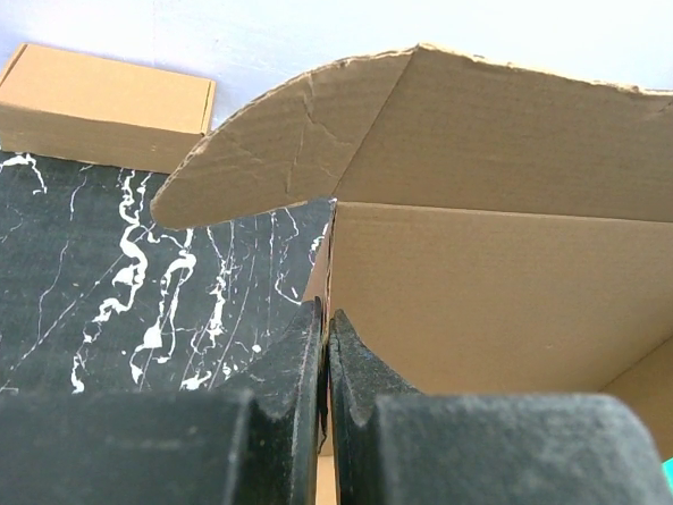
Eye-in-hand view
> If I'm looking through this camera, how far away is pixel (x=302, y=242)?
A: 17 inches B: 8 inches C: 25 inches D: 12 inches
A
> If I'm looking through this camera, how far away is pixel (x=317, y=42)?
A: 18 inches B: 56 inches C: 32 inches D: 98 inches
A
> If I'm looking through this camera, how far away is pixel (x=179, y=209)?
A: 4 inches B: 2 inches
A
